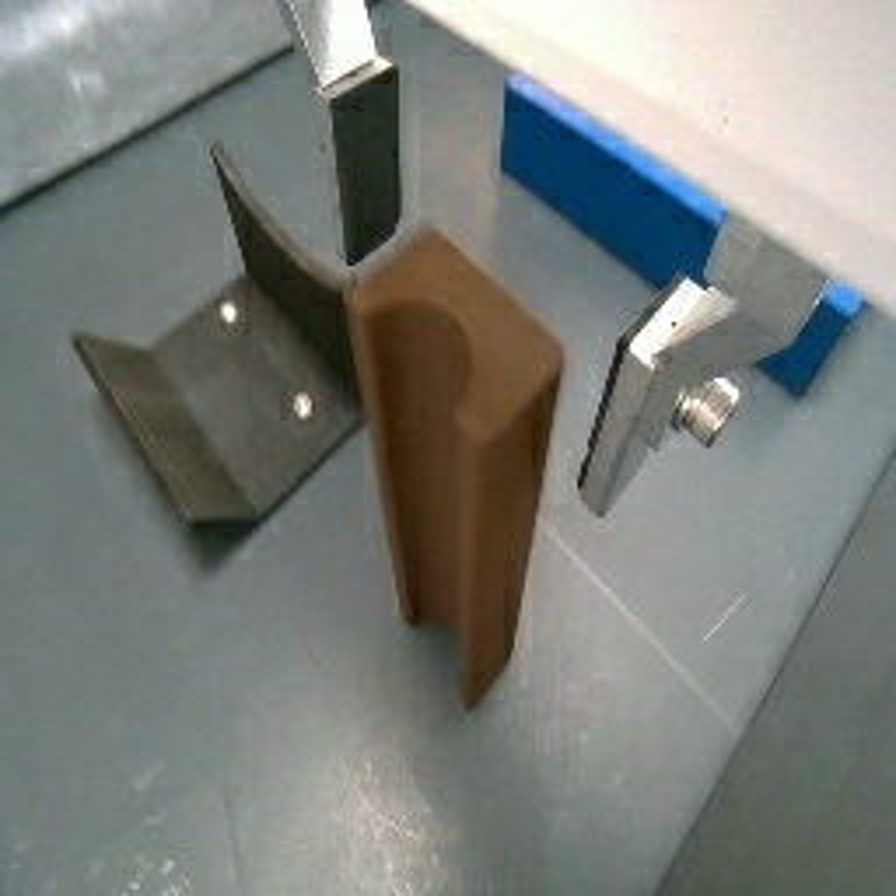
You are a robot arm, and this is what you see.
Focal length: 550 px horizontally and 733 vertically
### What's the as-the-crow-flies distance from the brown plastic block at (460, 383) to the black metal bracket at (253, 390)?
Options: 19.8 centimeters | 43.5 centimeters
19.8 centimeters

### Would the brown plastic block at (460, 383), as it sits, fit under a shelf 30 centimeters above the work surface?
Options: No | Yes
Yes

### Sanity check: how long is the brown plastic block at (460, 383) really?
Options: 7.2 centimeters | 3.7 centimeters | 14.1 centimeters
14.1 centimeters

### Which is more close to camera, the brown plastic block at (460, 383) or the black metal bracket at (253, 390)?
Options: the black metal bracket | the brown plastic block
the brown plastic block

